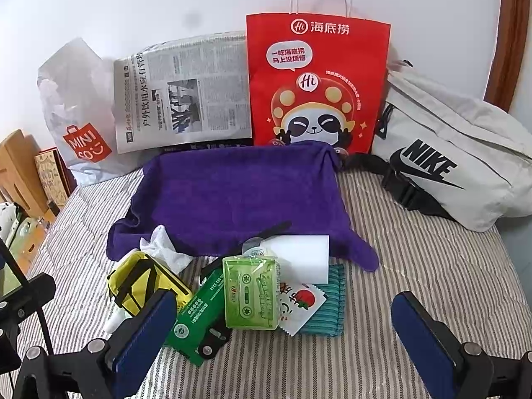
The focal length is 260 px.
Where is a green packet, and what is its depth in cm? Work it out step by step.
Pixel: (249, 278)
Endpoints: (224, 293), (278, 292)
Span in the image = √((278 - 224)² + (293 - 292)²) = 54 px
Physical span ≈ 5.4 cm
Depth = focal length × physical span / span in the image = 260 × 5.4 / 54 = 26.0 cm
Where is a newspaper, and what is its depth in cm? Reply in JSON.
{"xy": [184, 91], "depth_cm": 40.2}
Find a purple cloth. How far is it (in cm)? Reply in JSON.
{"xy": [212, 199], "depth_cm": 41.2}
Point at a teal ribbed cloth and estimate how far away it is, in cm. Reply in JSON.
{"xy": [326, 322], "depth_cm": 26.2}
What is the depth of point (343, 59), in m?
0.35
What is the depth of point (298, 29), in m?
0.33
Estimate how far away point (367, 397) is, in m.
0.21
